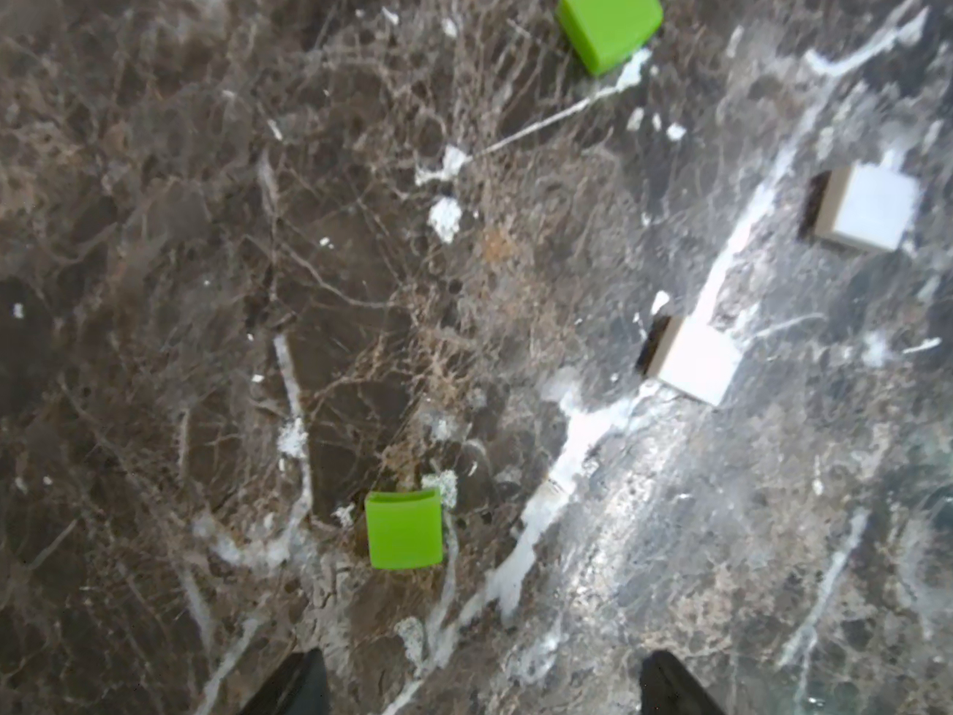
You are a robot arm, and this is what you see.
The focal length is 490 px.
(1) Is the target, the loose green cap @ (402, 530), left or right of where the fingers are?
Solution: left
(2) Approach-axis distance from fingertips to the loose green cap @ (402, 530), please. Use mm. Just the number.
Solution: 32
